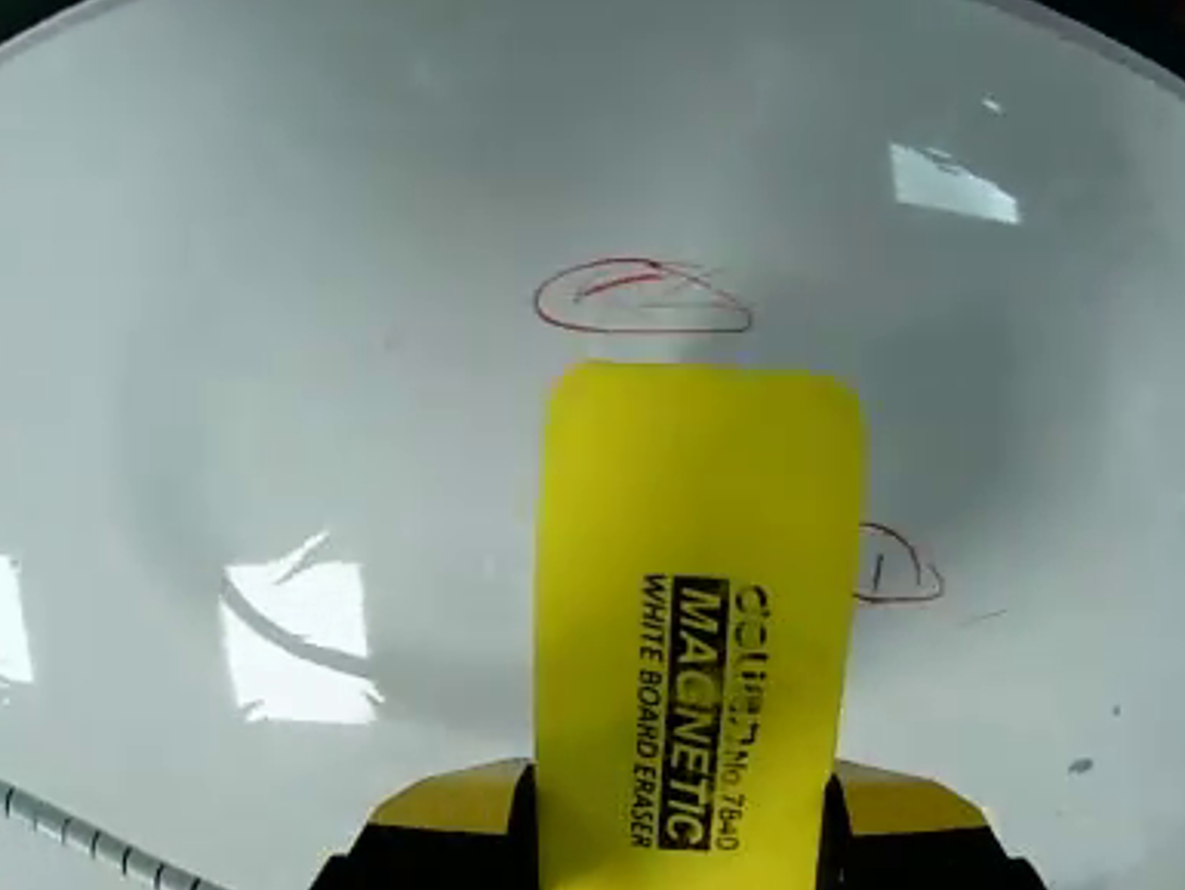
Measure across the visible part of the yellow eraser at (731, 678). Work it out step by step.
True size ≈ 4.4 cm
Edge pixels: (536, 665), (843, 686)
Size in the image = sqrt((843 - 536)^2 + (686 - 665)^2) = 308 px
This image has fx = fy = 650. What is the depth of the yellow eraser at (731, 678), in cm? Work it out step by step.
Depth = focal length * true size / size in the image = 650 * 4.4 / 308 = 9.3 cm
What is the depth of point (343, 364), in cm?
16.8
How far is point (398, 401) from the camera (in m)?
0.172
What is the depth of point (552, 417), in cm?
9.1
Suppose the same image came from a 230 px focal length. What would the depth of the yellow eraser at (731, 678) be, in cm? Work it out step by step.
Depth = focal length * true size / size in the image = 230 * 4.4 / 308 = 3.3 cm
